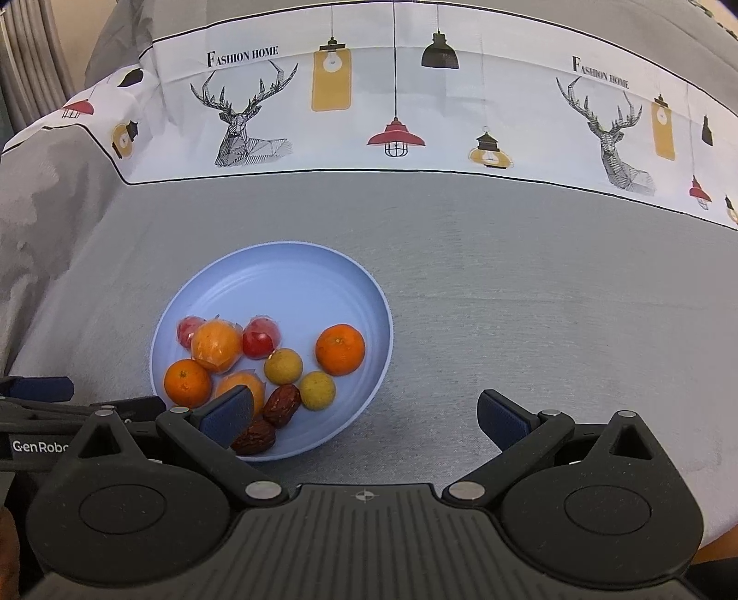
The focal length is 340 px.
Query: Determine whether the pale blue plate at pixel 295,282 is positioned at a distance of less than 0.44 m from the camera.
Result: Yes
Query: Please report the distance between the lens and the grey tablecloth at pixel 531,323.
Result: Around 27.6 cm
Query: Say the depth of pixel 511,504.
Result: Around 5.0 cm
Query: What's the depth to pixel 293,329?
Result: Around 27.6 cm
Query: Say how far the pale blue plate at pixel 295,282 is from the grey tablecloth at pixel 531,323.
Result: Around 21.1 cm
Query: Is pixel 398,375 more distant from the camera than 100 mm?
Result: Yes
